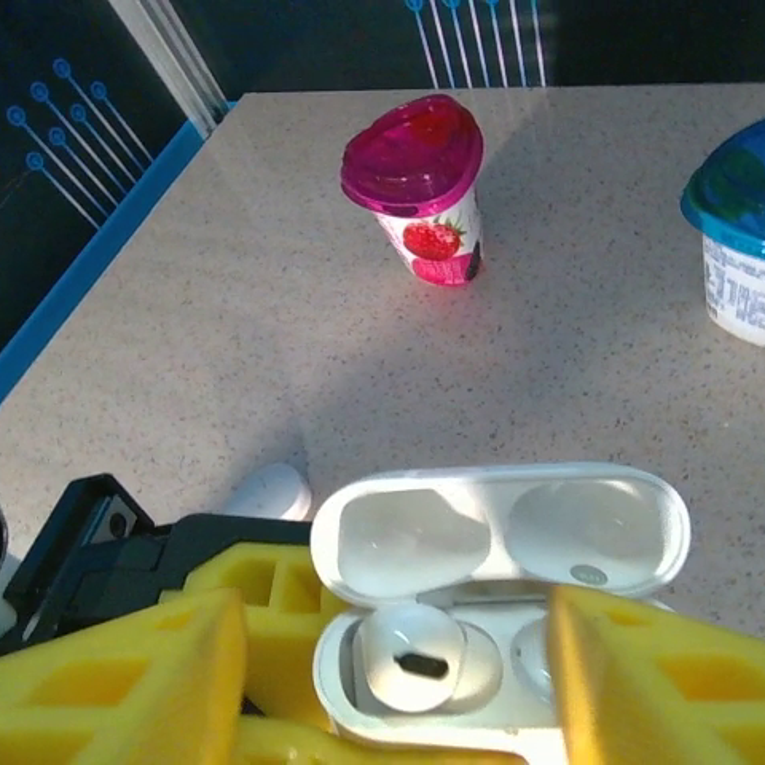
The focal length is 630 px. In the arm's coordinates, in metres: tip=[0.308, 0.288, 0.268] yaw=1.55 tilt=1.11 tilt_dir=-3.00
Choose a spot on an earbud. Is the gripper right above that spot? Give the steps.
Earbud: at (427, 662)
Where the gripper would land: (398, 623)
Gap right in the picture ≈ 0.004 m
Gap up in the picture ≈ -0.006 m
Picture right, in the arm's axes = (cos(yaw), sin(yaw)) = (cos(1.55), sin(1.55)) = (0.021, 1.000)
Picture up, in the arm's axes = (-sin(yaw), cos(yaw)) = (-1.000, 0.021)
Move = gap right * picture right + gap up * picture up = 0.004 * (0.021, 1.000) + (-0.006) * (-1.000, 0.021) = (0.006, 0.004) m
New position = tip + move = (0.308, 0.288) + (0.006, 0.004) = (0.314, 0.292) m
Distance to move = sqrt(0.006^2 + 0.004^2) = 0.007 m
Lined up (within 0.02 m)? 0.007 < 0.02, so yes
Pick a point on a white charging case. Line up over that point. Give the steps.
White charging case: at (474, 542)
Where the gripper would land: (398, 623)
Gap right in the picture ≈ 0.013 m
Gap up in the picture ≈ 0.012 m
Picture right, in the arm's axes = (cos(yaw), sin(yaw)) = (cos(1.55), sin(1.55)) = (0.021, 1.000)
Picture up, in the arm's axes = (-sin(yaw), cos(yaw)) = (-1.000, 0.021)
Move = gap right * picture right + gap up * picture up = 0.013 * (0.021, 1.000) + 0.012 * (-1.000, 0.021) = (-0.012, 0.013) m
New position = tip + move = (0.308, 0.288) + (-0.012, 0.013) = (0.296, 0.301) m
Distance to move = sqrt((-0.012)^2 + 0.013^2) = 0.018 m
Lined up before moving (within 0.02 m)? 0.018 < 0.02, so yes
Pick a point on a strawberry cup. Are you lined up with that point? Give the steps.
Strawberry cup: at (410, 168)
Where the gripper would land: (398, 623)
Gap right in the picture ≈ -0.031 m
Gap up in the picture ≈ 0.313 m
Picture right, in the arm's axes = (cos(yaw), sin(yaw)) = (cos(1.55), sin(1.55)) = (0.021, 1.000)
Picture up, in the arm's axes = (-sin(yaw), cos(yaw)) = (-1.000, 0.021)
Move = gap right * picture right + gap up * picture up = -0.031 * (0.021, 1.000) + 0.313 * (-1.000, 0.021) = (-0.314, -0.024) m
New position = tip + move = (0.308, 0.288) + (-0.314, -0.024) = (-0.006, 0.264) m
Distance to move = sqrt((-0.314)^2 + (-0.024)^2) = 0.315 m
Lined up (within 0.02 m)? 0.315 >= 0.02, so no
